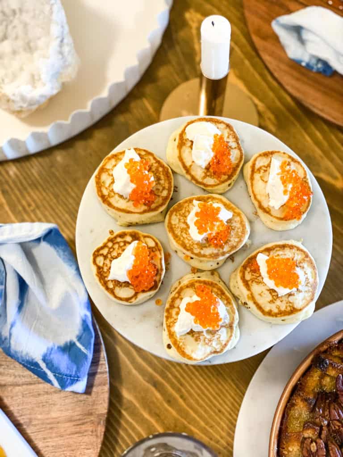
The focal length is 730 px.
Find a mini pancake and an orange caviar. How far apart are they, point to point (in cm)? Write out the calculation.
Mini pancake: pixel (194, 339), depth: about 66.9 cm
Orange caviar: pixel (294, 191), depth: about 67.4 cm
Offset in the image plane: about 16.4 cm
Depth offset = 67.4 - 66.9 = 0.5 cm
Distance = sqrt(offset in the image plane^2 + depth offset^2) = sqrt(16.4^2 + 0.5^2) = 16.4 cm
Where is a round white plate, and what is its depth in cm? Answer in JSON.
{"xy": [151, 313], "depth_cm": 68.4}
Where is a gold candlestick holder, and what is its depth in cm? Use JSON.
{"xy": [210, 101], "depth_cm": 75.4}
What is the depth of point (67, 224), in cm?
79.7
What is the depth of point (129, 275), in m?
0.659
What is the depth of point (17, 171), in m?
0.805
